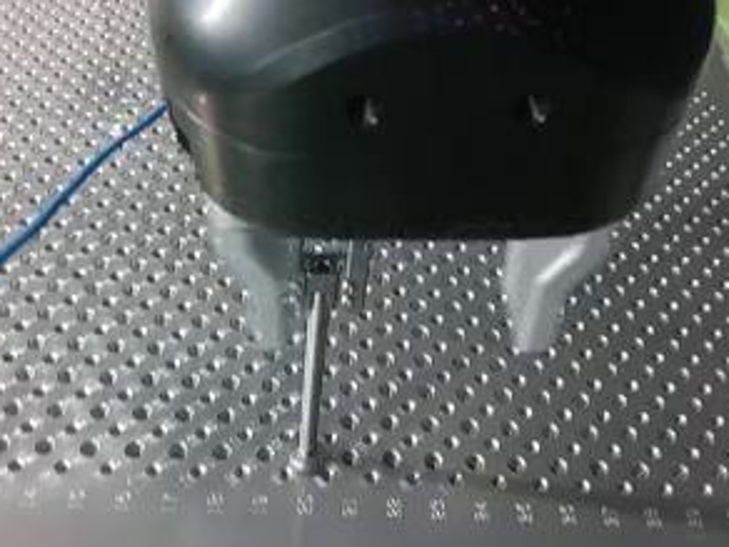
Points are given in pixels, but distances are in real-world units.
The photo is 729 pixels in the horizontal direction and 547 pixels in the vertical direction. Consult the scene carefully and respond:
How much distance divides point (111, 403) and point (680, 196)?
39.3cm

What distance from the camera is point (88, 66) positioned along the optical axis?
0.569 metres

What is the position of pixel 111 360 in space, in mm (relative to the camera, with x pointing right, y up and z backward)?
(-128, -44, -380)

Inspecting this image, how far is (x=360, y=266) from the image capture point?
26.9 cm

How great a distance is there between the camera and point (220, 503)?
332 millimetres

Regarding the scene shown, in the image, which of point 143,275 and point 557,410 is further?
point 143,275

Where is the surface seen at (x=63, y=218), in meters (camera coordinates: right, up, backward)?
(-0.179, 0.033, -0.450)

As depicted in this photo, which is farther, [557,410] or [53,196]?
[53,196]

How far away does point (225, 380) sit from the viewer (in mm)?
381

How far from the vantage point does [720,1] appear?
752 millimetres

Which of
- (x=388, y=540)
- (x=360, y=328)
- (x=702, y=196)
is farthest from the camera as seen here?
(x=702, y=196)

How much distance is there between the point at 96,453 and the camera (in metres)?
0.345

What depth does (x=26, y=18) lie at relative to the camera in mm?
609

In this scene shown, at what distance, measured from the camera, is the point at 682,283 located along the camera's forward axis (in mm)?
464

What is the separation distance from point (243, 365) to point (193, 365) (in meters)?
0.025

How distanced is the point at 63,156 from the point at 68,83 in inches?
3.41

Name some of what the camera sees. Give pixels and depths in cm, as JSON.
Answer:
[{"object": "slim steel post", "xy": [310, 375], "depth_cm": 30.6}]

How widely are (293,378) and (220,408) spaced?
0.131ft
